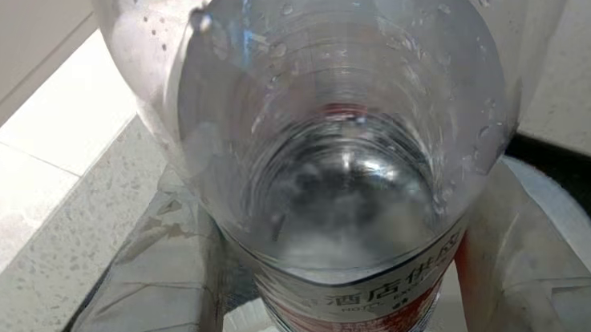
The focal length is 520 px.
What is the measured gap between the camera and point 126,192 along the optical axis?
0.834ft

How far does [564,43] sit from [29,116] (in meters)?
1.389

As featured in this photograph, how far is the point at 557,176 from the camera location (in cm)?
25.1

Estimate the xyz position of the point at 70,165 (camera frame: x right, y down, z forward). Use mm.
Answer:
(-571, -2, 1302)

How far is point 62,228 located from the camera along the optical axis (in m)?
0.245

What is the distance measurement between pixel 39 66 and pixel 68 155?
353 millimetres

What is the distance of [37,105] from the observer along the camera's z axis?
140.6 centimetres

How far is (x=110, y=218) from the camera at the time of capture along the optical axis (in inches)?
9.71

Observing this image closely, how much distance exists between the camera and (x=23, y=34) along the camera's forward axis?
1.408 meters

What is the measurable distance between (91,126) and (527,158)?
1.305 m

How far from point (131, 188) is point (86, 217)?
25 millimetres

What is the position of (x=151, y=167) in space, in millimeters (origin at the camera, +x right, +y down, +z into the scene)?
(-74, 0, 263)

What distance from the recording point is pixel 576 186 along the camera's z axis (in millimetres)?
247

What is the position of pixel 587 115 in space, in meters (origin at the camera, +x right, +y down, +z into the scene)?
(0.158, -0.028, 0.279)

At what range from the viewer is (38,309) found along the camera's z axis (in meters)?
0.222

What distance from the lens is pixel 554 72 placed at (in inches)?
11.73
